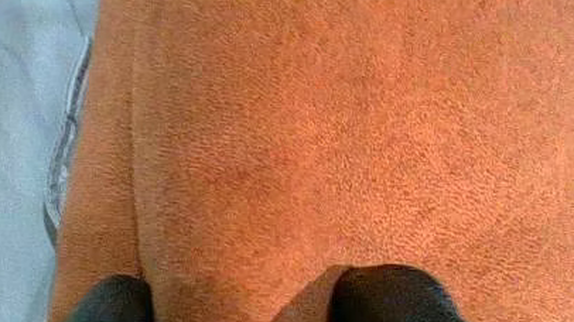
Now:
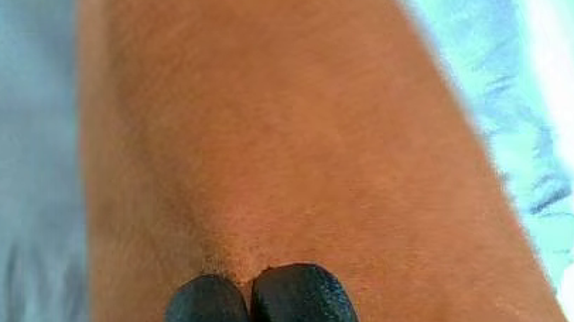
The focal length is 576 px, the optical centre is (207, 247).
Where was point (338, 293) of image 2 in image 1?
on the gripper
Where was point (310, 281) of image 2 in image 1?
on the gripper
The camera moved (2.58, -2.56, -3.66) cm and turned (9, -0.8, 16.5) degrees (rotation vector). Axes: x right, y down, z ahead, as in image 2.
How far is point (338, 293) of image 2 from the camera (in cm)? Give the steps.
In image 1: it moves with the camera, so can't triangulate
Depth by eye ≈ 8.1 cm
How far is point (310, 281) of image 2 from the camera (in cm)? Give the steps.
In image 1: it moves with the camera, so can't triangulate
Depth by eye ≈ 8.2 cm
